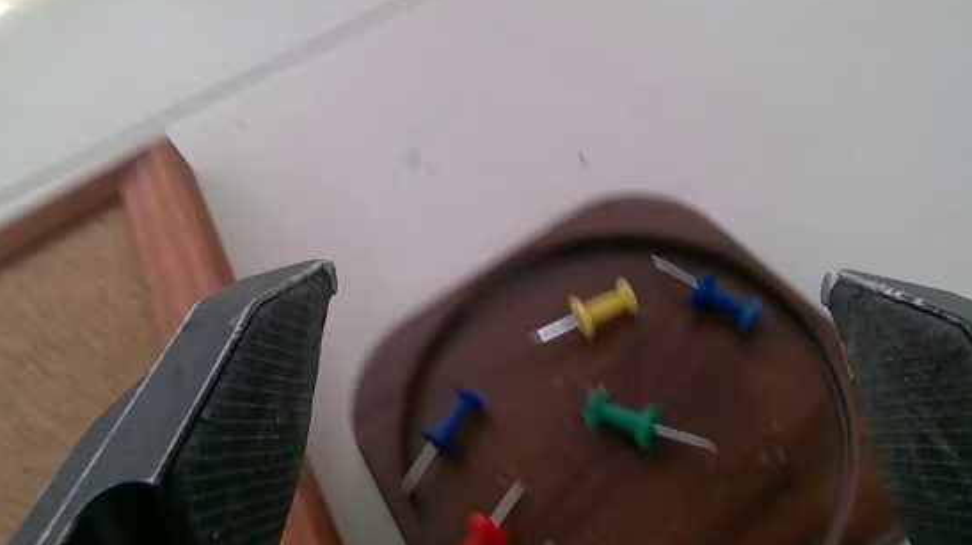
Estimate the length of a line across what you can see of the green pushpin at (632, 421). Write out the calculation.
True size ~ 2.3 cm
Opposite edges: (587, 403), (698, 447)
Apparent size = sqrt((698 - 587)**2 + (447 - 403)**2) = 119 px
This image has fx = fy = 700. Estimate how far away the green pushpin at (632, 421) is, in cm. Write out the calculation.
Depth = focal length * true size / apparent size = 700 * 2.3 / 119 = 13.5 cm
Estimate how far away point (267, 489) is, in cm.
7.5
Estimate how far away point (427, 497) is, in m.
0.138
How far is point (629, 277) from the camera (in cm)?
16.1
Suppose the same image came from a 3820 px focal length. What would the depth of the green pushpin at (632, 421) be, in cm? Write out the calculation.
Depth = focal length * true size / apparent size = 3820 * 2.3 / 119 = 73.8 cm
